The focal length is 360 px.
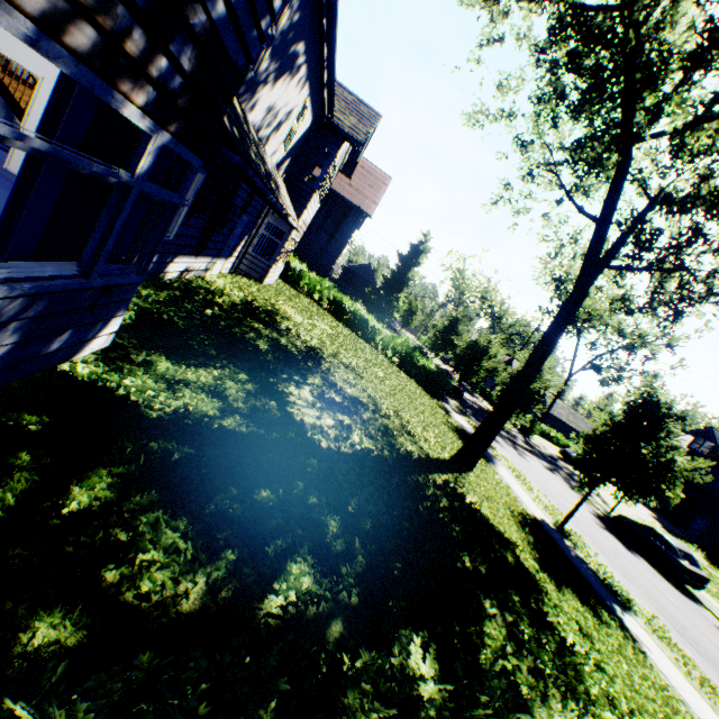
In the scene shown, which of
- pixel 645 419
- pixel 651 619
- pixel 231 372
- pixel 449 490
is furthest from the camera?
pixel 645 419

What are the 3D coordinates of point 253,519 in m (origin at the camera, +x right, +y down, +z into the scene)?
(-1.07, 1.62, 3.63)

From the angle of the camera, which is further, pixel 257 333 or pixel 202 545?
pixel 257 333

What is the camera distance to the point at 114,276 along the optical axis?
12.6 ft

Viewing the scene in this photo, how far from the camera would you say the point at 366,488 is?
5.88m

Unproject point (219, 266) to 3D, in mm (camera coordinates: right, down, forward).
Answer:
(-4717, -3126, 12125)

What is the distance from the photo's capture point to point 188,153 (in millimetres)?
3734

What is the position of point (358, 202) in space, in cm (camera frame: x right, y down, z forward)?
(-4, -1163, 2669)

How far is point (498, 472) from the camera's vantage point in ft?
55.6

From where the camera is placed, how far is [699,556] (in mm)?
27828

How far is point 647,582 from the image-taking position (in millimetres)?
15531

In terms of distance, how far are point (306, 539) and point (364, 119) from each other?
15.9 m

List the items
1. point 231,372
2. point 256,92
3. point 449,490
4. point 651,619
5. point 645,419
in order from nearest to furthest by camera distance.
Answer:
point 231,372 < point 256,92 < point 449,490 < point 651,619 < point 645,419

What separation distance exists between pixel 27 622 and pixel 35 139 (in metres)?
2.77

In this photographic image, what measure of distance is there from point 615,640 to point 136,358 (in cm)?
1172

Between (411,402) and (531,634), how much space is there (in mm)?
11336

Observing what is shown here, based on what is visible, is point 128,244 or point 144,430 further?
point 128,244

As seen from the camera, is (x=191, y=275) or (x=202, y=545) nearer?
(x=202, y=545)

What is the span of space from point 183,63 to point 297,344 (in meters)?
8.13

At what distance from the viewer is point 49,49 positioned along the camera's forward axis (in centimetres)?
189

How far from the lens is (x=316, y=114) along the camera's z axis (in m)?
12.5

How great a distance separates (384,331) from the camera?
2600 centimetres

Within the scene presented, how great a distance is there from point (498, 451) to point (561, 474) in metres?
11.1
